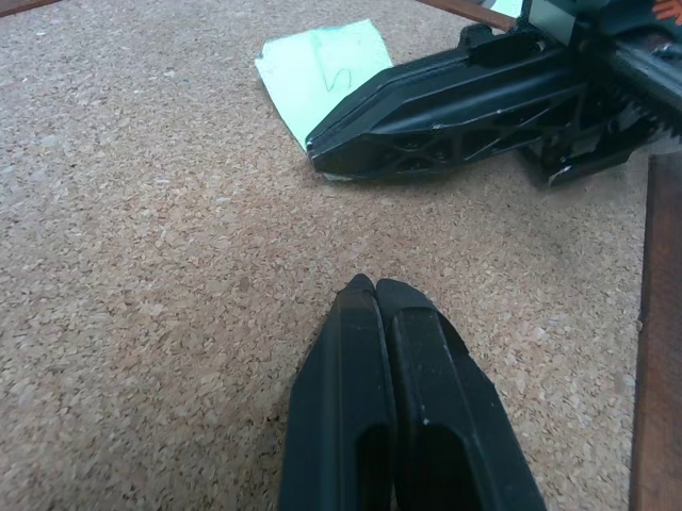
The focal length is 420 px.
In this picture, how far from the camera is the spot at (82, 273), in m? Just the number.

0.100

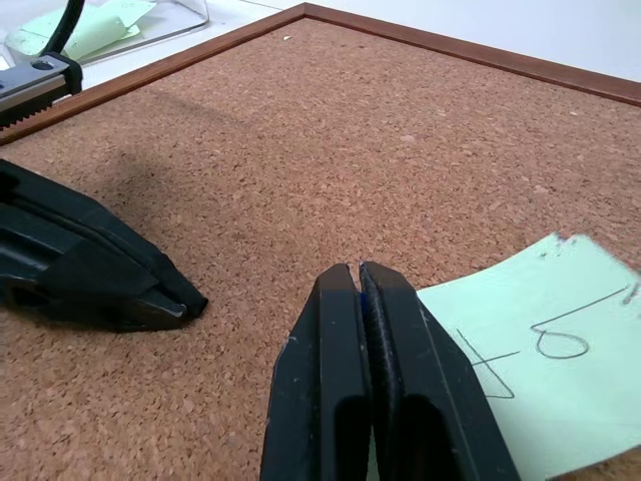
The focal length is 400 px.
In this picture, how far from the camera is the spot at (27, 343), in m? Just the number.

0.108

